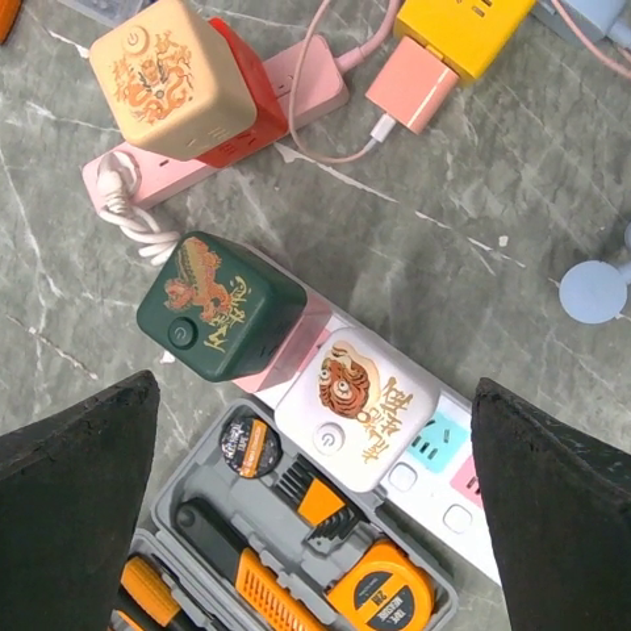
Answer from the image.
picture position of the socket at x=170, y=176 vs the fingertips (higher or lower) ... higher
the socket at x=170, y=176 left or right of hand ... left
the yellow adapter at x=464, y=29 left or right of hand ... right
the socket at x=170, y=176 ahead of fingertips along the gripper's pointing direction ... 25.0 centimetres
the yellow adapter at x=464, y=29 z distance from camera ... 31.4 centimetres
